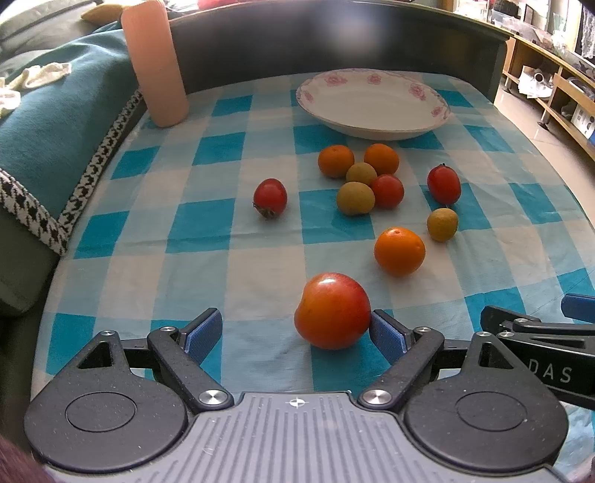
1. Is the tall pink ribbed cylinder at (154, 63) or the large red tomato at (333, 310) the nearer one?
The large red tomato.
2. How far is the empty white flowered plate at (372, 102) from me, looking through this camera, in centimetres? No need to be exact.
I'd estimate 32 centimetres.
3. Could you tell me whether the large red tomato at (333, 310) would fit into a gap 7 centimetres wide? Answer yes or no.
Yes.
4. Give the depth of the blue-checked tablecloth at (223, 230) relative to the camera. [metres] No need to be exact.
Somewhere near 0.22 metres.
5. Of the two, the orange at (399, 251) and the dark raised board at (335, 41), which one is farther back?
The dark raised board, it's more distant.
